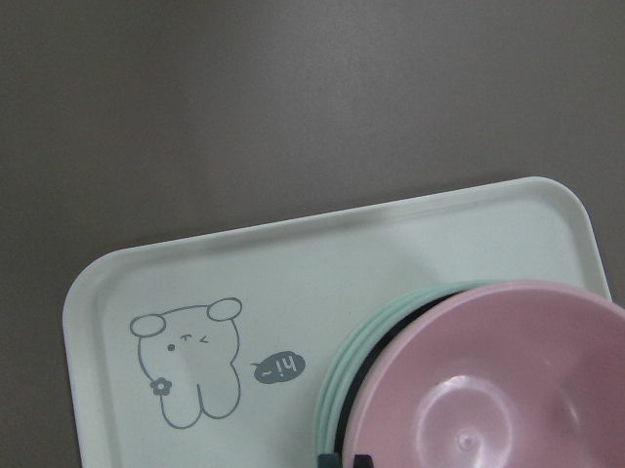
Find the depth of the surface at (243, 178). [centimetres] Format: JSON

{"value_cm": 26.6}

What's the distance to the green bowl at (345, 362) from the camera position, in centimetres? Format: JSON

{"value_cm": 24.5}

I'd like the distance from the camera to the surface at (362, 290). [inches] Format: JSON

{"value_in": 10.4}

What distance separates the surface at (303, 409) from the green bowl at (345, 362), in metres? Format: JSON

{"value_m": 0.036}

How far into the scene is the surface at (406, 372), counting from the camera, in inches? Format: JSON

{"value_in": 8.1}

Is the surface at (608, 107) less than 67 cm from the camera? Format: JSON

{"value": true}

